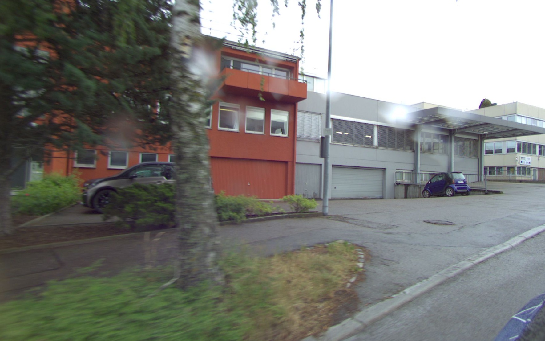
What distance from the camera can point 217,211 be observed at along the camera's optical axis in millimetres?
7181

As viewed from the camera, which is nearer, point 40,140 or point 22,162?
point 22,162

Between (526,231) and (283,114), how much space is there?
15.2 m

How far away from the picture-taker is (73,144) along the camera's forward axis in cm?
470

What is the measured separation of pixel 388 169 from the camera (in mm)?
25260

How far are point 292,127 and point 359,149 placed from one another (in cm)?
650

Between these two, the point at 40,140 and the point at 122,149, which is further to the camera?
the point at 122,149

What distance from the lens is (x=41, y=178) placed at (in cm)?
1093

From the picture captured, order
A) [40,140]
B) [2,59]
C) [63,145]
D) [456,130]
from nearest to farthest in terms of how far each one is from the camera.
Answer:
1. [2,59]
2. [63,145]
3. [40,140]
4. [456,130]

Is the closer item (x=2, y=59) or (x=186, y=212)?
(x=2, y=59)

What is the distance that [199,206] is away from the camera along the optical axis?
646 centimetres

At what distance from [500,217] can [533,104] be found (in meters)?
42.5

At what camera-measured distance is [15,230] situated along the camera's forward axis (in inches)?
212

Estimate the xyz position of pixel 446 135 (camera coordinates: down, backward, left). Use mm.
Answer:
(-3177, -28795, -16565)

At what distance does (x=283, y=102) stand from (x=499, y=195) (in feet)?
43.0

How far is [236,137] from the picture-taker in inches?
753

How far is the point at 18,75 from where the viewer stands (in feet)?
15.1

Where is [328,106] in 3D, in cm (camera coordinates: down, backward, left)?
(-463, -2282, -418)

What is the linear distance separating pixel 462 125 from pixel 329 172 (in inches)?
590

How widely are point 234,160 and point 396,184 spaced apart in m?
14.3

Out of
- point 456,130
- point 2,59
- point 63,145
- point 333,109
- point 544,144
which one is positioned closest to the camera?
point 2,59

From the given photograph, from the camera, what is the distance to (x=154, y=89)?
659cm

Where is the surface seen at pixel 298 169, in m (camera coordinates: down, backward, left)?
(-0.10, -21.90, -1.88)
